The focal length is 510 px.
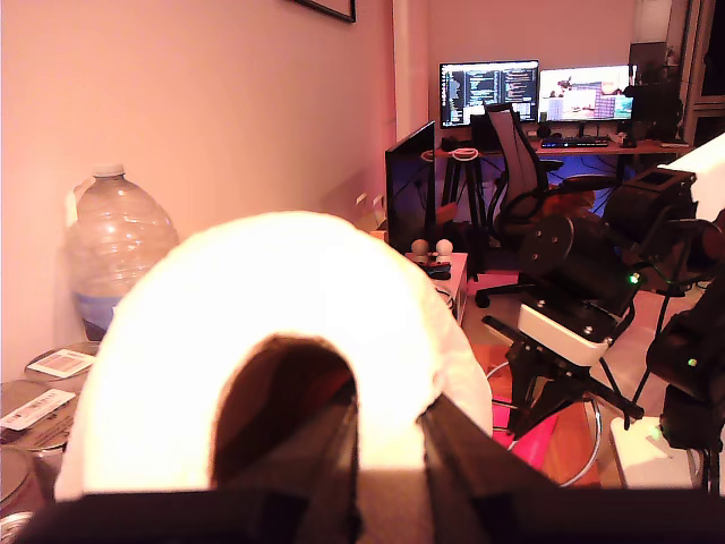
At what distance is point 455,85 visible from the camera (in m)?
3.399

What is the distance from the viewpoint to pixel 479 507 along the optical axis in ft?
0.247

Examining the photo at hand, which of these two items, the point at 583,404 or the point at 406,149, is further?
the point at 406,149

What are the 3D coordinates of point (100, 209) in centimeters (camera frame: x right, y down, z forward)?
(-37.4, -9.6, 71.4)

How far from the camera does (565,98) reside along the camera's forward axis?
351.4cm

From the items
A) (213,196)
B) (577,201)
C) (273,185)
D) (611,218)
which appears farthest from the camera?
(577,201)

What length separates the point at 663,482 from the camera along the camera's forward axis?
0.567 meters

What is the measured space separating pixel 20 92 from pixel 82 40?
0.471ft

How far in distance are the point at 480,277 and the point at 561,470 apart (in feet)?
9.257

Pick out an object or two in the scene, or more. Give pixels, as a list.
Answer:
- roll [283,329]

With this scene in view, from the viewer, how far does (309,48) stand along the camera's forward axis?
60.96 inches

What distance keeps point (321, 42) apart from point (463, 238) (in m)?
1.827

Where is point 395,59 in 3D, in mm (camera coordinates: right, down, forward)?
(126, -1076, 2531)

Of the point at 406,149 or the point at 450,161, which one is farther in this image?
the point at 450,161

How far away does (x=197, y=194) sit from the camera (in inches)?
41.13

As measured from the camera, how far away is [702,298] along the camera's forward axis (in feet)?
1.845

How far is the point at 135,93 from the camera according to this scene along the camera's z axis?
2.834ft

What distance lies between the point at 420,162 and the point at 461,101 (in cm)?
126.8
